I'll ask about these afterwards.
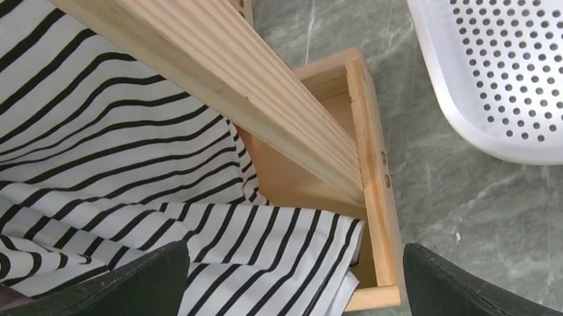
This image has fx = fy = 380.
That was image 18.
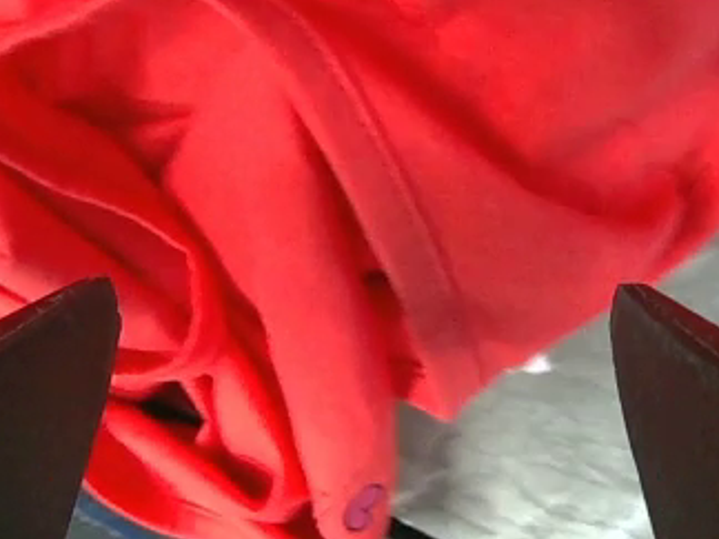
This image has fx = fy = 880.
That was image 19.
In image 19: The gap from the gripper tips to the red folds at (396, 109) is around 3.3 cm.
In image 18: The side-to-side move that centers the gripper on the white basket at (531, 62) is 20.3 cm right.
